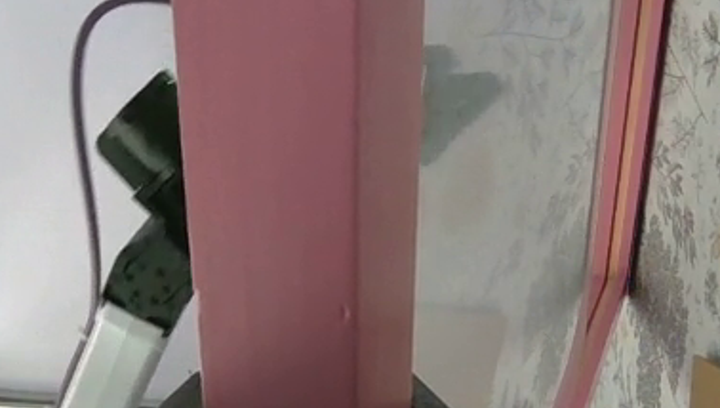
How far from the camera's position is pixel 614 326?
54.0 cm

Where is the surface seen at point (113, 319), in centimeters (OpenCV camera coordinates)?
(-17.6, 8.2, 57.3)

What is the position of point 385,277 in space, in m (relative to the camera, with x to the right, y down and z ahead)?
(0.003, 0.009, 0.102)

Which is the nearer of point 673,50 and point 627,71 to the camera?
point 673,50

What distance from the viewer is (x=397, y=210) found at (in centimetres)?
10.2

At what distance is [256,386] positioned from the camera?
0.334 ft

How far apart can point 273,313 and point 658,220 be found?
0.401m

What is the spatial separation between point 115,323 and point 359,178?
0.520 m

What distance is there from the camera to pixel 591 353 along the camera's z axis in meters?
0.529

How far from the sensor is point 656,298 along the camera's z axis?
0.450 m

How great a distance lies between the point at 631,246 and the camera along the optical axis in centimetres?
51.2

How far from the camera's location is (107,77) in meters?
0.794

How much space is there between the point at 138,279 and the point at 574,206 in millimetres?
295

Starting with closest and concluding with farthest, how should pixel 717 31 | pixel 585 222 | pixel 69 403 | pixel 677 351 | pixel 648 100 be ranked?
pixel 717 31
pixel 677 351
pixel 648 100
pixel 585 222
pixel 69 403

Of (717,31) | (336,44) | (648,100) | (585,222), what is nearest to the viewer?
(336,44)

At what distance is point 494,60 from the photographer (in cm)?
52.2

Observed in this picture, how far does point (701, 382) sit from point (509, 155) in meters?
0.220

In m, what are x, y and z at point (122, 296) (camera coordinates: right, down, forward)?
(-0.166, 0.065, 0.564)

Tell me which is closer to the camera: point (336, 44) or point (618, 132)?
point (336, 44)

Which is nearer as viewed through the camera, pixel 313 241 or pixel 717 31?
pixel 313 241

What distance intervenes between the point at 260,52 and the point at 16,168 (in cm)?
86.8

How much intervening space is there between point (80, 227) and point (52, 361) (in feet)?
0.842

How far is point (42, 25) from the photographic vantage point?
770mm
